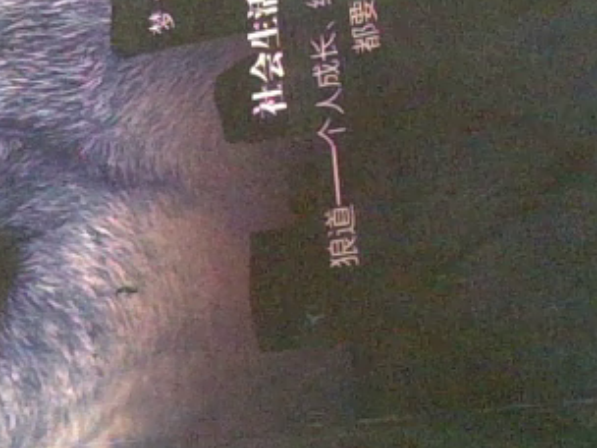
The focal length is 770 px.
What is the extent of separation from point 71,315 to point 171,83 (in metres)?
0.03

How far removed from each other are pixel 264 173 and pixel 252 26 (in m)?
0.02

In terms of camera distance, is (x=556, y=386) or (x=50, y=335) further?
(x=50, y=335)

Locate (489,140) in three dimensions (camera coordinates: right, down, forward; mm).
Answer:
(23, -10, 90)

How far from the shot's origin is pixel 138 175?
0.10m

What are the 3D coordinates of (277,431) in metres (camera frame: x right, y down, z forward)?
(-0.002, 0.024, 0.090)

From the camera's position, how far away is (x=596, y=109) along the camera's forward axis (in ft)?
0.29

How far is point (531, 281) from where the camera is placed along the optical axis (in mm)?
85

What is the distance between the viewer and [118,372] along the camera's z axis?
0.319 feet

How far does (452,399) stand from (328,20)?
51 mm

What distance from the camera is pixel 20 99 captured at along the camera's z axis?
0.11 metres

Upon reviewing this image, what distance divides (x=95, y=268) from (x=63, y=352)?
0.01 meters

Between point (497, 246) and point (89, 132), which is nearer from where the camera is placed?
point (497, 246)

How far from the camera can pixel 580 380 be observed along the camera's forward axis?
0.266 ft

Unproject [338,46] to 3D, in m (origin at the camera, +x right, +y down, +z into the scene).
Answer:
(0.005, -0.023, 0.099)

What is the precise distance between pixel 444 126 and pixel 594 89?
0.058 feet

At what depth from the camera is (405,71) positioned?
96mm

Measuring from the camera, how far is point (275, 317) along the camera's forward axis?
0.09 meters

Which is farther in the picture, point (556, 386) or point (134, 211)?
point (134, 211)

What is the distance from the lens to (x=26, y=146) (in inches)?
4.34
